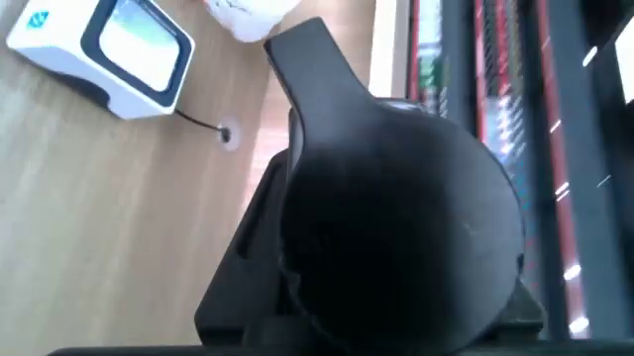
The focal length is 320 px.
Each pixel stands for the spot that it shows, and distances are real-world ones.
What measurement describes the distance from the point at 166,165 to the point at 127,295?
6.17 inches

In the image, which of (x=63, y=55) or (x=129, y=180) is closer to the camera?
(x=63, y=55)

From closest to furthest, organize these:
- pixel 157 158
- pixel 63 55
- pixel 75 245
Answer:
pixel 63 55
pixel 75 245
pixel 157 158

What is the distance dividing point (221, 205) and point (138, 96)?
0.871 ft

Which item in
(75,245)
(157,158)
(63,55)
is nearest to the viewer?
(63,55)

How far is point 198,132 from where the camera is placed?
0.468 m

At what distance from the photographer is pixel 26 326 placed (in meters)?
0.262

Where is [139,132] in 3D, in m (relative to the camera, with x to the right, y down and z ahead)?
(-0.201, -0.051, 0.369)

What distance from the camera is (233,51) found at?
0.556 m

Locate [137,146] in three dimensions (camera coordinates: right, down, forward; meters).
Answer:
(-0.202, -0.034, 0.366)

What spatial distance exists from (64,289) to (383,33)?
41.7 centimetres

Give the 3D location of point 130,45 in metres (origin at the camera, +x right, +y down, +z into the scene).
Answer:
(-0.163, -0.116, 0.284)

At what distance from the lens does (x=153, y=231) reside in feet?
1.271

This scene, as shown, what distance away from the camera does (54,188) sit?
28.3cm

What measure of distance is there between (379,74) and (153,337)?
0.409 m

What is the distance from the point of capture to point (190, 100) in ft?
1.475

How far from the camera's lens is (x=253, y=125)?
61.7cm

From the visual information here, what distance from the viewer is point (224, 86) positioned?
52.9 centimetres

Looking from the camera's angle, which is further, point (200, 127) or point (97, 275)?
point (200, 127)

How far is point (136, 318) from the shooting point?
0.364m

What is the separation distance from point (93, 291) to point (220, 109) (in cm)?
30.8

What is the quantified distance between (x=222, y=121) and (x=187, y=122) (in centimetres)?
8.1

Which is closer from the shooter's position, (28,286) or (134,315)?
(28,286)
